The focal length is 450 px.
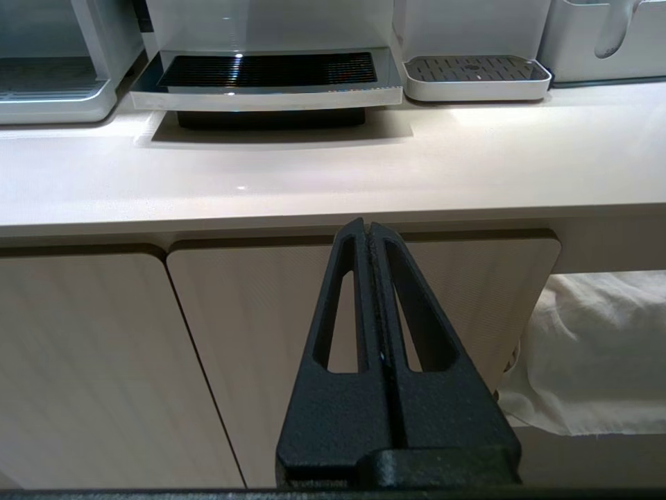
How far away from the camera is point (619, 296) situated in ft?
2.54

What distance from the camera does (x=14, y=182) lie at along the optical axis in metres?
0.46

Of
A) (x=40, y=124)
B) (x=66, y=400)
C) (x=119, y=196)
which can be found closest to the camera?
(x=119, y=196)

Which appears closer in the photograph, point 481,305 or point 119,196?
point 119,196

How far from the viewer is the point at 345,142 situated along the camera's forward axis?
525mm

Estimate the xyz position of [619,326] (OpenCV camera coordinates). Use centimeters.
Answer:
(49.0, 13.2, 77.5)

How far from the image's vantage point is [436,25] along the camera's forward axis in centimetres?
61.8

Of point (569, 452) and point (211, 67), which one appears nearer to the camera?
point (211, 67)

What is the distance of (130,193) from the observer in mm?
449

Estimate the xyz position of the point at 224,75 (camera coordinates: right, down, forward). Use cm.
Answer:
(-12.5, -20.1, 52.2)

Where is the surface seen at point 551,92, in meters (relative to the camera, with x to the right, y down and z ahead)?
(0.300, -0.216, 0.626)

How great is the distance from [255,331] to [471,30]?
49.6cm

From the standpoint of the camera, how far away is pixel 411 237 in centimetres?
45.4

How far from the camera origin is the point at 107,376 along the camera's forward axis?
58.5cm

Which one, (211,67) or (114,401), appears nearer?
(211,67)

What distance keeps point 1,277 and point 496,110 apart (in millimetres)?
601

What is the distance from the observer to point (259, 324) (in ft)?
1.72

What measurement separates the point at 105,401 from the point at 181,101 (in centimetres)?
42.7

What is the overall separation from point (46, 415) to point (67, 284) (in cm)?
31.4

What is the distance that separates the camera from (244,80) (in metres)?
0.51

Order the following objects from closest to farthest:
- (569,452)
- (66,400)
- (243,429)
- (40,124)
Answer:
(40,124) → (66,400) → (243,429) → (569,452)

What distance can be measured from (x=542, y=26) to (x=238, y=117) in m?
0.43

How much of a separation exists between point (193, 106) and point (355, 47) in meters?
0.23
